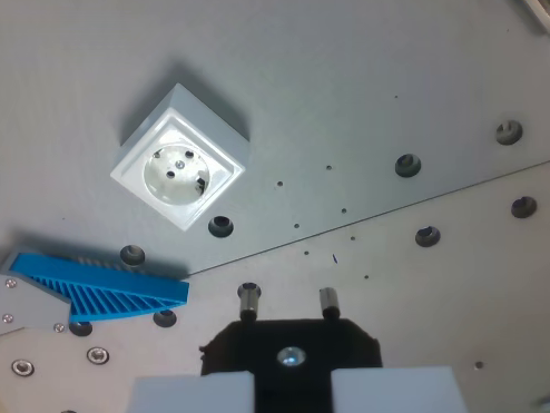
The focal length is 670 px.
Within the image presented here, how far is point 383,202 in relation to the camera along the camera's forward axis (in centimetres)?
48.5

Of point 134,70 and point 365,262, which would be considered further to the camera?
point 365,262

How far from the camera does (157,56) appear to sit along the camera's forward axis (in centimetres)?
42.9

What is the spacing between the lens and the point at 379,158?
1.539ft

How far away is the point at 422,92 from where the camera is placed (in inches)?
17.63

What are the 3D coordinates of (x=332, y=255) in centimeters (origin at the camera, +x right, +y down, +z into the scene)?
(4.2, 3.7, 50.5)

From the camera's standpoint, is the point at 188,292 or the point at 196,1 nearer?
the point at 196,1

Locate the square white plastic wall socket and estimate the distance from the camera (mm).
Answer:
(180, 157), 427 mm

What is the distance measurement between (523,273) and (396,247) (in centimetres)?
10.2

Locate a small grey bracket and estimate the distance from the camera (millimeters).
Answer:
(5, 291), 464 millimeters

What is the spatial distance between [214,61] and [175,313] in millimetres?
203

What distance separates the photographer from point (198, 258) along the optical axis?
0.503m

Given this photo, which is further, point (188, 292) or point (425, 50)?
point (188, 292)

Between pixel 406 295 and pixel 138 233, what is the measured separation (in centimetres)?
21.0

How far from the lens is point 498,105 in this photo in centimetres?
45.3

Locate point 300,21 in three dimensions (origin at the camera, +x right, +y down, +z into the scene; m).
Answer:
(0.015, -0.114, 0.423)

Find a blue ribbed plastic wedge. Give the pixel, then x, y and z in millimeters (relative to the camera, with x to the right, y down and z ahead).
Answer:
(101, 287), at (-121, 57, 474)

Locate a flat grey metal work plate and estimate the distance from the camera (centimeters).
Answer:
[363, 66], 43.8 centimeters

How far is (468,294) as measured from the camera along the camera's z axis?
526mm

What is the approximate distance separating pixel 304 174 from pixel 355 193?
0.131 ft

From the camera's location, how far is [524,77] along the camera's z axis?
44.5 centimetres
